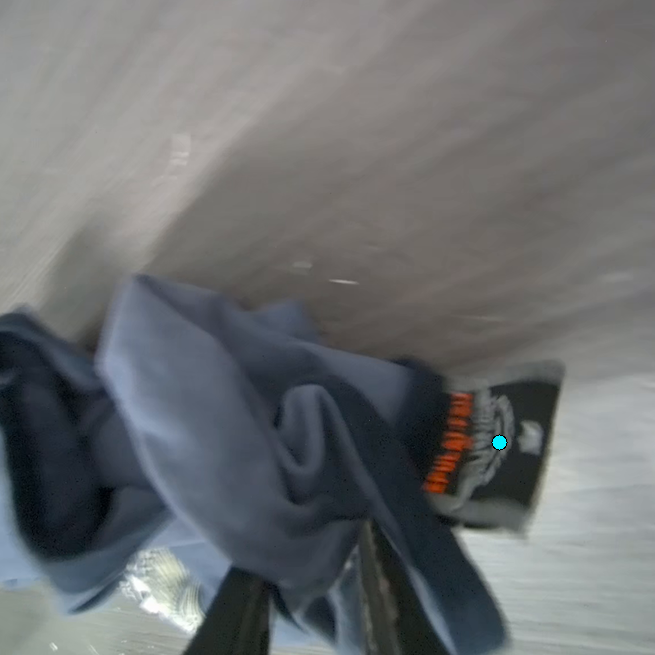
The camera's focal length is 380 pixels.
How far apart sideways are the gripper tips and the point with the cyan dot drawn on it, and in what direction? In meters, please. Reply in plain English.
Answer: The horizontal offset in the image from the tool tip to the point with the cyan dot drawn on it is 0.05 metres to the right.
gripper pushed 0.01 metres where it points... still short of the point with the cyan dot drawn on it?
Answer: Yes.
